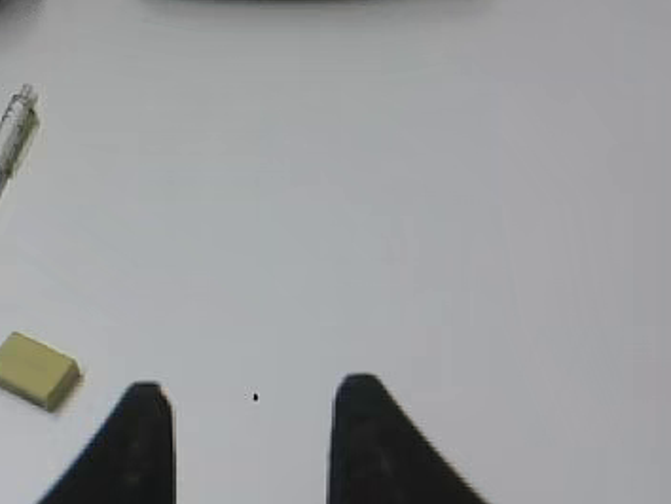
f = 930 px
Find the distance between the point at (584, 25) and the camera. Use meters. It's roughly 0.520 m from the lens.
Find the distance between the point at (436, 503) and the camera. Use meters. It's roughly 0.089 m from the lens.
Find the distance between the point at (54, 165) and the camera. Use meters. It's roughly 0.448 m from the lens.
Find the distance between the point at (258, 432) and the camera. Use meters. It's roughly 0.364 m from the lens.
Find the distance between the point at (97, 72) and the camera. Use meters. It's roughly 0.490 m from the lens.
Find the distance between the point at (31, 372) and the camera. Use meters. It's roughly 0.364 m from the lens.
